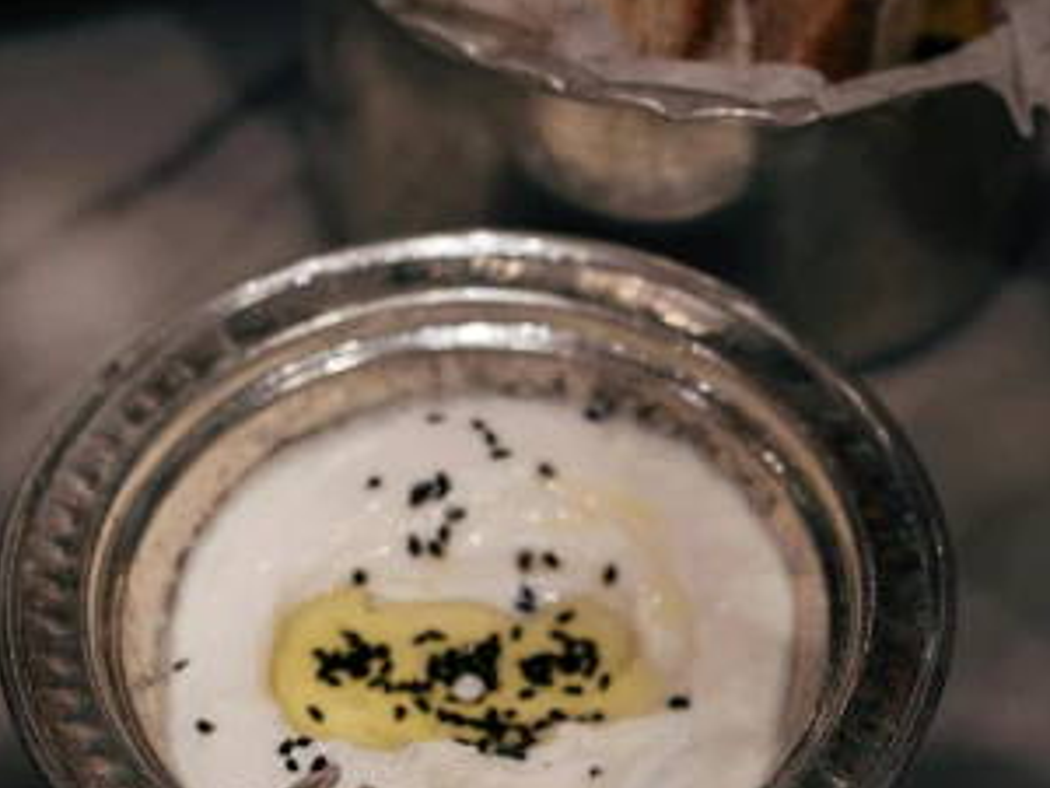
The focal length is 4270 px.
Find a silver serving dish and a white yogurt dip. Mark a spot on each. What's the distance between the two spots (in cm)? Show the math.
Silver serving dish: pixel (537, 351), depth ≈ 61.0 cm
White yogurt dip: pixel (530, 569), depth ≈ 59.5 cm
Difference in the image plane ≈ 3.2 cm
Depth difference = 61.0 - 59.5 = 1.5 cm
Distance = sqrt(difference in the image plane^2 + depth difference^2) = sqrt(3.2^2 + 1.5^2) = 3.5 cm
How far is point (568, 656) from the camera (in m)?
0.584
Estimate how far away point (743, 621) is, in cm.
58.1
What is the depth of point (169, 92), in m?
0.682
